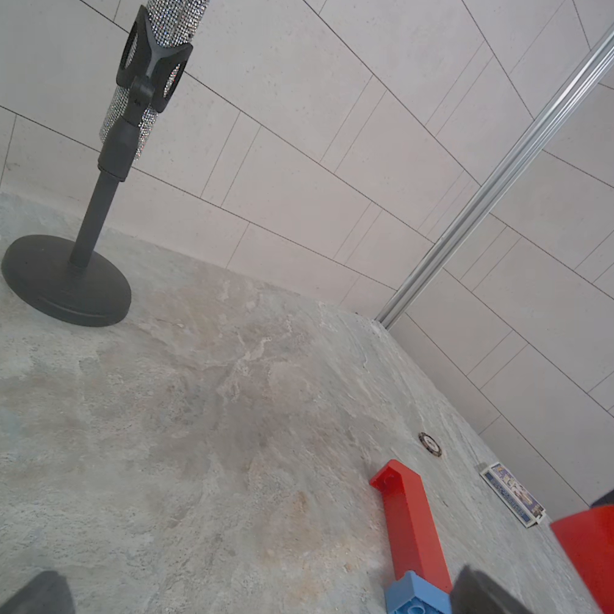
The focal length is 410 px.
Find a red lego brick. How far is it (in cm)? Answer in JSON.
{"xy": [417, 555], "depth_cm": 32.8}
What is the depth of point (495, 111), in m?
0.67
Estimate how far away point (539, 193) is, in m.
0.74
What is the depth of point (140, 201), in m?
0.52
